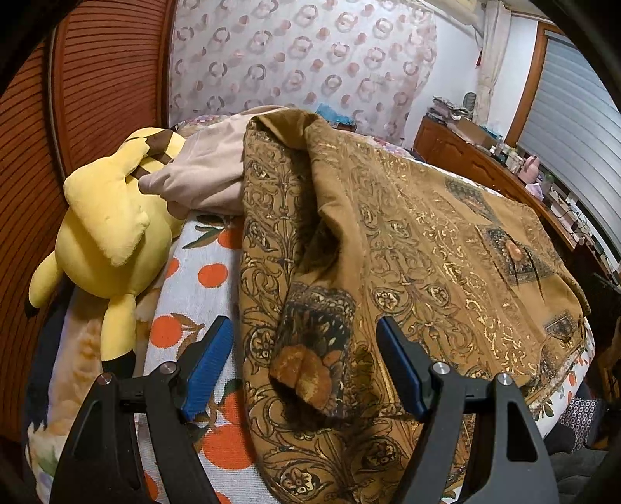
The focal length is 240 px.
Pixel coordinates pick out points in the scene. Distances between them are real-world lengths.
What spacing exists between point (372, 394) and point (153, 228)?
1.306 feet

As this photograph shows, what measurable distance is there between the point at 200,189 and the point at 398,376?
175mm

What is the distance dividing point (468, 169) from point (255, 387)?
1918 mm

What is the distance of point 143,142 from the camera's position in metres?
0.321

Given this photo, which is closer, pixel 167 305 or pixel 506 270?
pixel 167 305

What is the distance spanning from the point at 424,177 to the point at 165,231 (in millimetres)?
444

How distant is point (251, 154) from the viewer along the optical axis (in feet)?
0.613

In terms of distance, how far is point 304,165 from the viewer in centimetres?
20.1

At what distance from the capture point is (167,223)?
1.289 feet

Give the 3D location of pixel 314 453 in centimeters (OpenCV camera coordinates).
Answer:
(0.2, 9.0, 7.9)

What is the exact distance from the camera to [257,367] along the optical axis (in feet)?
0.324

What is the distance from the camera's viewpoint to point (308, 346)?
0.296ft

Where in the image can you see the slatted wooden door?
[89, 78]

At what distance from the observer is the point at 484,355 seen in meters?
0.118

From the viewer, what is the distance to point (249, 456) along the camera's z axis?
76 mm

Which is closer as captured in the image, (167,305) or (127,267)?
(167,305)

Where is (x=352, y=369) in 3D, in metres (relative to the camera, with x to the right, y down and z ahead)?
(0.021, 0.058, 0.108)

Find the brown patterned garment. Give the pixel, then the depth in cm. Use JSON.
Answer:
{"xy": [407, 241], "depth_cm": 18.8}

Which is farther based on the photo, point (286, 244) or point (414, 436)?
point (286, 244)
